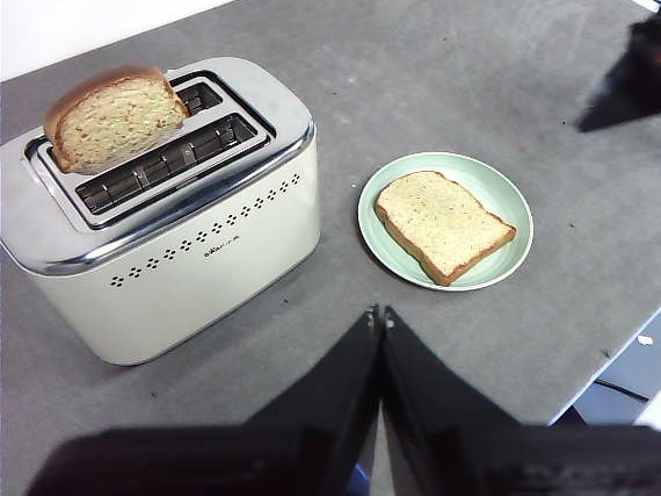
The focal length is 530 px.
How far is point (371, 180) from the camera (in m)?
0.638
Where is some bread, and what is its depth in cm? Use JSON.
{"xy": [426, 210], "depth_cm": 60.7}
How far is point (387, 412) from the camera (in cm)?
11.0
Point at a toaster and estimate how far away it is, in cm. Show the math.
Position in the image: (145, 249)
Opposite edges: (29, 275), (315, 132)
Apparent span = √((315 - 29)² + (275 - 132)²) = 320 px
True span ≈ 23.4 cm
Distance = focal length × true span / apparent span = 530 × 23.4 / 320 = 38.8 cm
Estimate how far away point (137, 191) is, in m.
0.408
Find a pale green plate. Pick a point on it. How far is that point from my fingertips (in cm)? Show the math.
Where the fingertips would meet: pixel (379, 324), depth ≈ 13.3 cm
Pale green plate: pixel (491, 187), depth ≈ 65.8 cm
Ahead = object depth - fingertip depth = 65.8 - 13.3 = 52.5 cm
Right of the fingertips ≈ 14.0 cm
Down from the fingertips ≈ -6.5 cm
Distance = √(ahead² + right² + down²) = √(52.5² + 14.0² + (-6.5)²) = 54.7 cm
